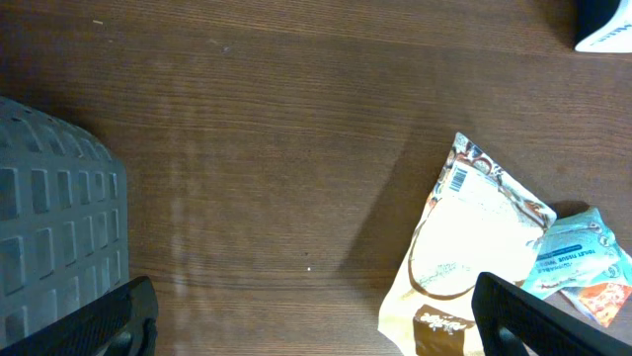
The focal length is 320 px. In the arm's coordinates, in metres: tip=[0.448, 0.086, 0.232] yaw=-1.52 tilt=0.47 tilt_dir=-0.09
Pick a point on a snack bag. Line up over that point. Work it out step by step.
Snack bag: at (486, 222)
Going straight down, the gripper lands at: (300, 212)
Offset right in the picture ≈ 0.183 m
Offset up in the picture ≈ -0.007 m
Picture right, in the arm's axes = (cos(yaw), sin(yaw)) = (cos(-1.52), sin(-1.52)) = (0.051, -0.999)
Picture up, in the arm's axes = (-sin(yaw), cos(yaw)) = (0.999, 0.051)
Move = offset right × picture right + offset up × picture up = 0.183 × (0.051, -0.999) + (-0.007) × (0.999, 0.051) = (0.002, -0.183) m
Goal = tip + move = (0.448, 0.086) + (0.002, -0.183) = (0.450, -0.097) m
Distance to move = √(0.002² + (-0.183)²) = 0.183 m
Already lined up (within 0.02 m)? 0.183 ≥ 0.02, so no
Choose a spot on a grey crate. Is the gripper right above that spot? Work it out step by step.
Grey crate: at (64, 266)
Going straight down, the gripper lands at: (300, 212)
Offset right in the picture ≈ -0.157 m
Offset up in the picture ≈ -0.025 m
Picture right, in the arm's axes = (cos(yaw), sin(yaw)) = (cos(-1.52), sin(-1.52)) = (0.051, -0.999)
Picture up, in the arm's axes = (-sin(yaw), cos(yaw)) = (0.999, 0.051)
Move = offset right × picture right + offset up × picture up = -0.157 × (0.051, -0.999) + (-0.025) × (0.999, 0.051) = (-0.033, 0.156) m
Goal = tip + move = (0.448, 0.086) + (-0.033, 0.156) = (0.415, 0.242) m
Distance to move = √((-0.033)² + 0.156²) = 0.159 m
Lined up (within 0.02 m)? 0.159 ≥ 0.02, so no
